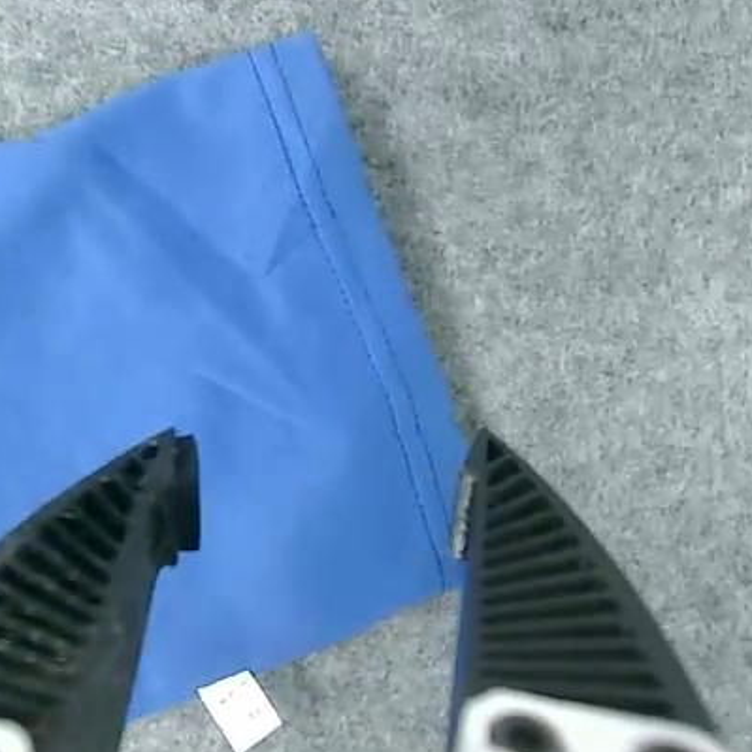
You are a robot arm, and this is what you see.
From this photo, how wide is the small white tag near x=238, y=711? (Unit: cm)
roughly 1.5 centimetres
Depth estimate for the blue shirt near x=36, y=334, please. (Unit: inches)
8.4 inches, roughly.
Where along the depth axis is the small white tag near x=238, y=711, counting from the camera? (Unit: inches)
I'd estimate 8.6 inches.
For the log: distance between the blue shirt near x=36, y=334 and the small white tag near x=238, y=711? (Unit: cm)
Around 10.9 centimetres.
